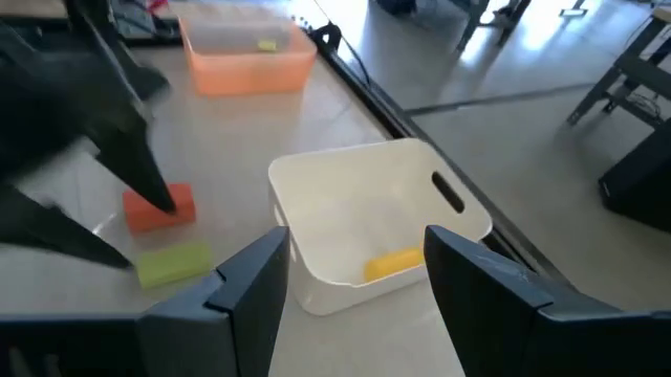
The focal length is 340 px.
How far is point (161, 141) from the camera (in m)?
0.41
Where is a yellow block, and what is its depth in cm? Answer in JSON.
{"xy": [173, 263], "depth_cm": 29.6}
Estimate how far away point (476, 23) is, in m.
2.88
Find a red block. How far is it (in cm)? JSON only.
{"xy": [145, 218], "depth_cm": 32.1}
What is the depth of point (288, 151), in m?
0.45
